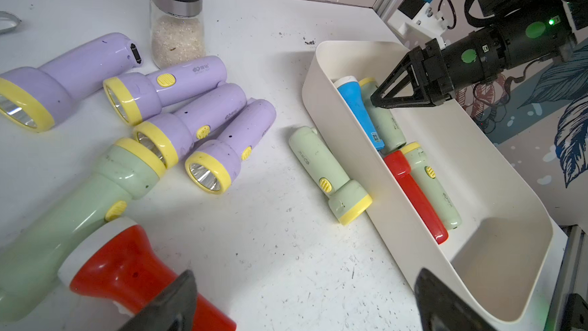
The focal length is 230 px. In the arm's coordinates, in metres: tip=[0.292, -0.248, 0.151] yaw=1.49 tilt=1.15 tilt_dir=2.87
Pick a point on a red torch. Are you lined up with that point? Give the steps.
Red torch: pixel (124, 274)
Where the gripper would land if lowered vertically: (244, 304)
Gap right in the image ~ -0.087 m
Gap up in the image ~ 0.011 m
Image right, in the arm's axes = (cos(yaw), sin(yaw)) = (cos(1.49), sin(1.49)) = (0.081, 0.997)
Image up, in the arm's axes = (-sin(yaw), cos(yaw)) = (-0.997, 0.081)
Move = gap right * image right + gap up * image up = -0.087 * (0.081, 0.997) + 0.011 * (-0.997, 0.081) = (-0.018, -0.086) m
Target = tip + move = (0.292, -0.248) + (-0.018, -0.086) = (0.274, -0.334) m
Distance to move = sqrt((-0.018)**2 + (-0.086)**2) = 0.088 m
Lined up (within 0.02 m)? 0.088 >= 0.02, so no
